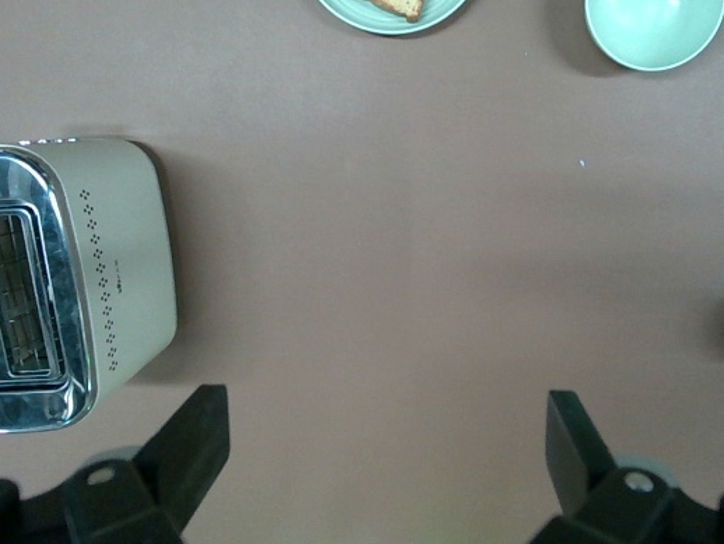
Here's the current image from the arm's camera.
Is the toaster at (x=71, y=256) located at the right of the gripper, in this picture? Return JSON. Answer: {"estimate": false}
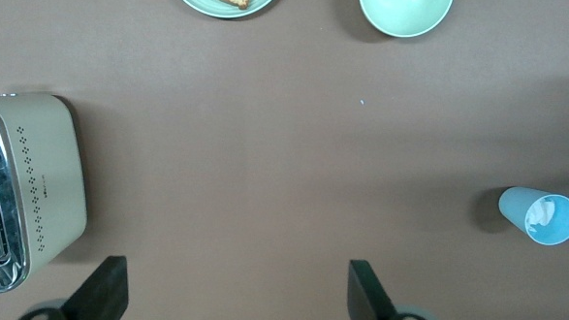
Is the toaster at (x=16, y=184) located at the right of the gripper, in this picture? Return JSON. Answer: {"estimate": false}
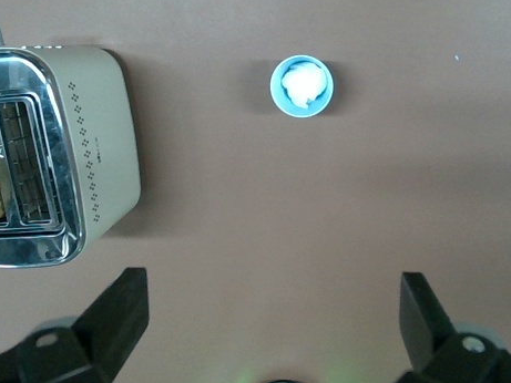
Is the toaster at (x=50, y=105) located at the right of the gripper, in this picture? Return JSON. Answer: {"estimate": false}
